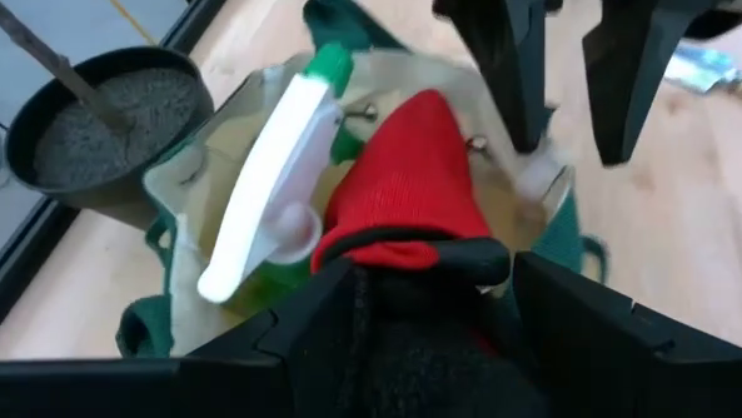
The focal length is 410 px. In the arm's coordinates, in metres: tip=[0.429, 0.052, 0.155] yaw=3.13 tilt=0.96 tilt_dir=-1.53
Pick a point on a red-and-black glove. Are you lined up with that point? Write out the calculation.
Red-and-black glove: pixel (409, 182)
Spot straight below the gripper: (431, 268)
Error right in the picture ≈ -0.005 m
Error up in the picture ≈ 0.027 m
Picture right, in the arm's axes = (cos(yaw), sin(yaw)) = (cos(3.13), sin(3.13)) = (-1.000, 0.012)
Picture up, in the arm's axes = (-sin(yaw), cos(yaw)) = (-0.012, -1.000)
Move = error right · picture right + error up · picture up = -0.005 · (-1.000, 0.012) + 0.027 · (-0.012, -1.000) = (0.005, -0.027) m
Goal = tip + move = (0.429, 0.052) + (0.005, -0.027) = (0.434, 0.025) m
Length of the move = √(0.005² + (-0.027)²) = 0.027 m
Lined up (within 0.02 m)? 0.027 ≥ 0.02, so no
